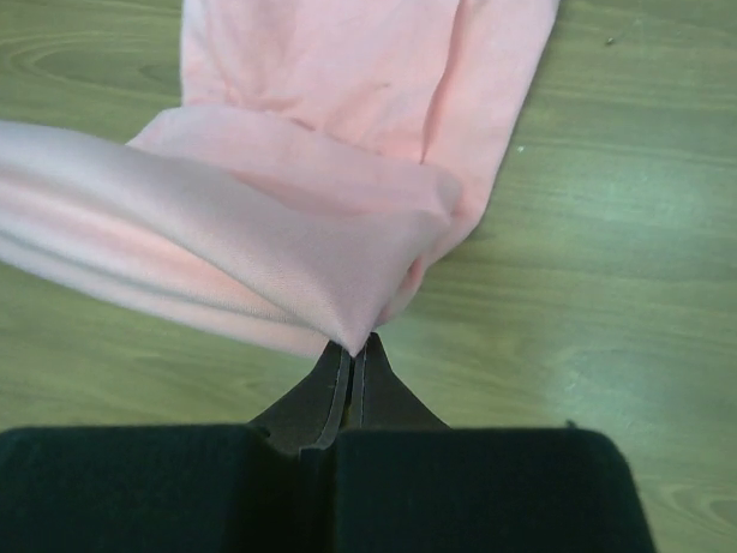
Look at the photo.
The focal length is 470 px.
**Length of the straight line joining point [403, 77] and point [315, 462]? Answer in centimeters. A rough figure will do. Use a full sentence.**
The distance of point [403, 77] from point [315, 462] is about 27 cm.

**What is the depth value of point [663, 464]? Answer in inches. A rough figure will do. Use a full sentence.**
Looking through the camera, point [663, 464] is about 11 in away.

